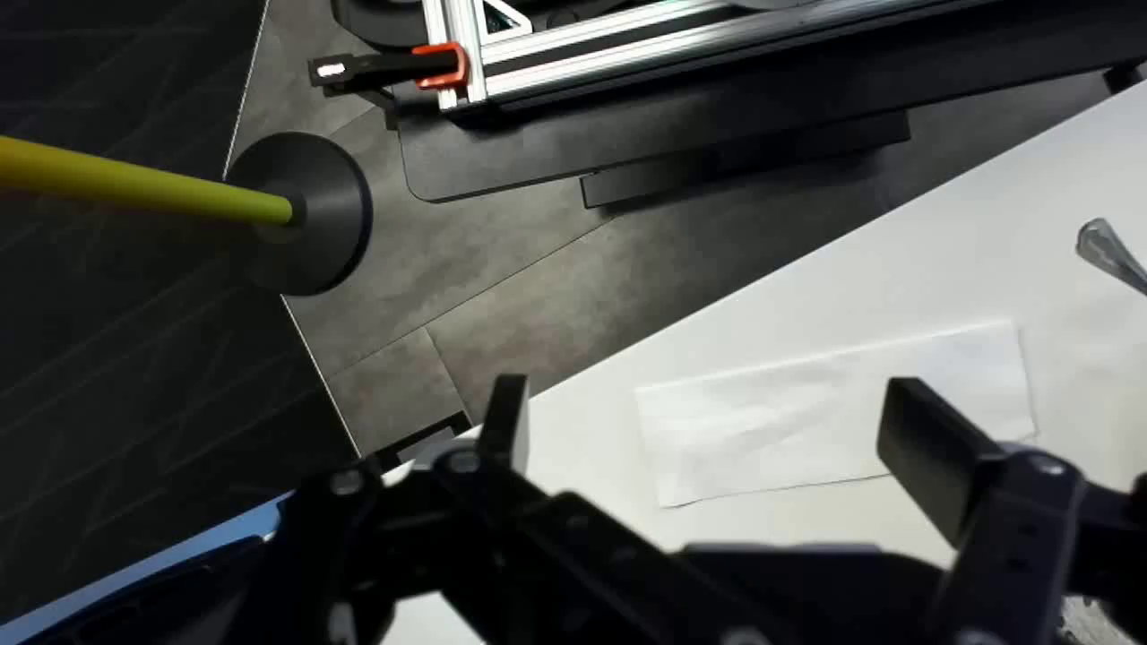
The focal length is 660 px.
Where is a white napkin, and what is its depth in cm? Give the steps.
Location: (763, 428)
Endpoints: (649, 452), (1026, 381)
Span in pixels = √((1026 − 649)² + (452 − 381)²) = 384 px
Actual span ≈ 23.5 cm
Depth = focal length × actual span / span in pixels = 660 × 23.5 / 384 = 40.4 cm
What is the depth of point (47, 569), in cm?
175.7
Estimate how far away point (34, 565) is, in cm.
176.8
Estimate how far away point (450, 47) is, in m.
0.448
